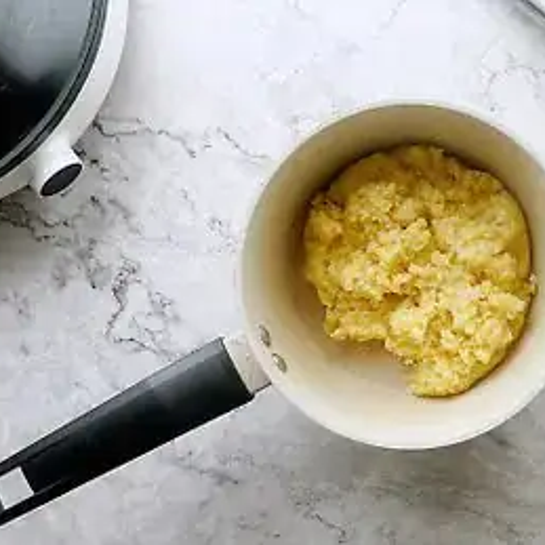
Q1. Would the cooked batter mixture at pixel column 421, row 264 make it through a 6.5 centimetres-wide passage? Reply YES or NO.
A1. NO

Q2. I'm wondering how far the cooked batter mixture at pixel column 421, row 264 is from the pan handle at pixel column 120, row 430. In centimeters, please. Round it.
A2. 21

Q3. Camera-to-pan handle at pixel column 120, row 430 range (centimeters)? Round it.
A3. 124

